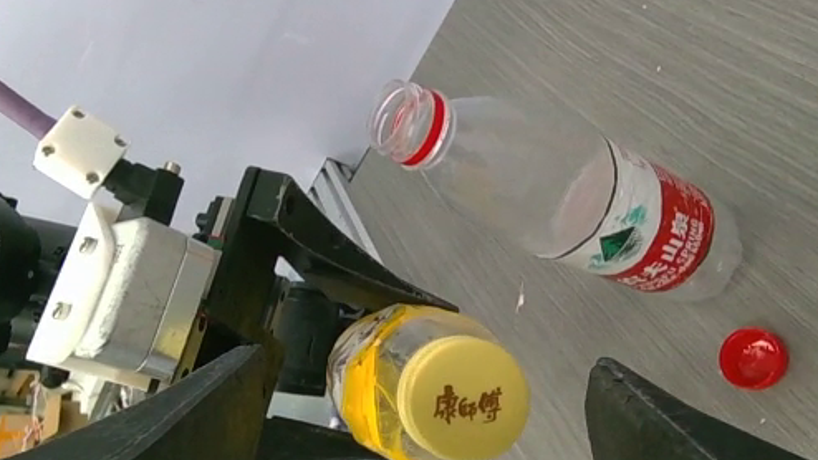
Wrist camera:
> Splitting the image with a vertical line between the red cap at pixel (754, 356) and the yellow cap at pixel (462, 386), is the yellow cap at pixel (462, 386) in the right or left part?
left
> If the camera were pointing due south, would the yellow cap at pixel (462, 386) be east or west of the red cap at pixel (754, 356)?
east
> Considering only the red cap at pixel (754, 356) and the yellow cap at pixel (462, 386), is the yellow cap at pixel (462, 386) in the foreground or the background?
the foreground
